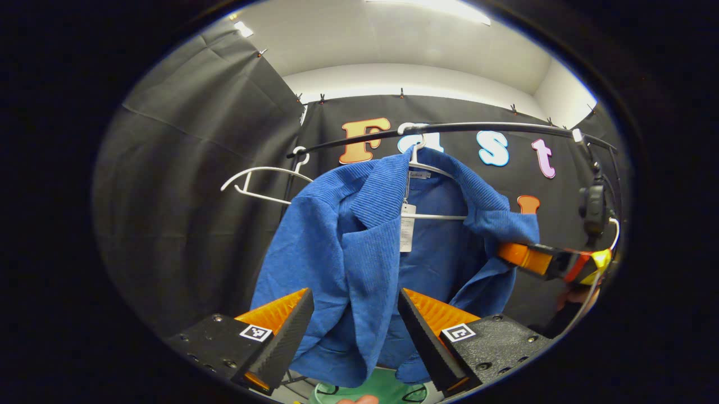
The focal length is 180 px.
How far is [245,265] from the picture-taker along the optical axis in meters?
0.673

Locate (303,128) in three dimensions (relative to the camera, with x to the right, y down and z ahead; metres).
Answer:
(-0.366, -0.569, 1.053)

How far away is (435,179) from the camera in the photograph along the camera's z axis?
293mm

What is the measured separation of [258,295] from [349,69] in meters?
2.325

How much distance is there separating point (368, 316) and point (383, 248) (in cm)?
11.8

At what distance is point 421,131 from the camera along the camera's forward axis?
11.56 inches

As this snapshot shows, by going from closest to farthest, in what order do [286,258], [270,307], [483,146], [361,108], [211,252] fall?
[270,307]
[286,258]
[211,252]
[483,146]
[361,108]

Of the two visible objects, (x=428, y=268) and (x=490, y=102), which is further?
(x=490, y=102)

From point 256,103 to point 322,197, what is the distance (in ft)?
2.645

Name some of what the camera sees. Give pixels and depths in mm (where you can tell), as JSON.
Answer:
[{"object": "dark rail", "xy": [482, 126], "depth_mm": 222}, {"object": "blue corduroy jacket", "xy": [360, 246], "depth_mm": 232}, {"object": "empty white hanger", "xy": [262, 182]}, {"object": "laundry hamper", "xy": [371, 389]}]

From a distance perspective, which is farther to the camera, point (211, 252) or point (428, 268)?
point (211, 252)

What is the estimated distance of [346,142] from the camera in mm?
410

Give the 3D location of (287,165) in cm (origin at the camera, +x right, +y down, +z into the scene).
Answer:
(-42.6, -26.9, 100.3)

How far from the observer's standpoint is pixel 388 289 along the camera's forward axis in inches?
8.59

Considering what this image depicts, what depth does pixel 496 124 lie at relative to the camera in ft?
0.671

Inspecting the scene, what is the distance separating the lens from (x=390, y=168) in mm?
264

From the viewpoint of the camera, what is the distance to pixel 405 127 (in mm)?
307

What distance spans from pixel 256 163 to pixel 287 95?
1.836 feet
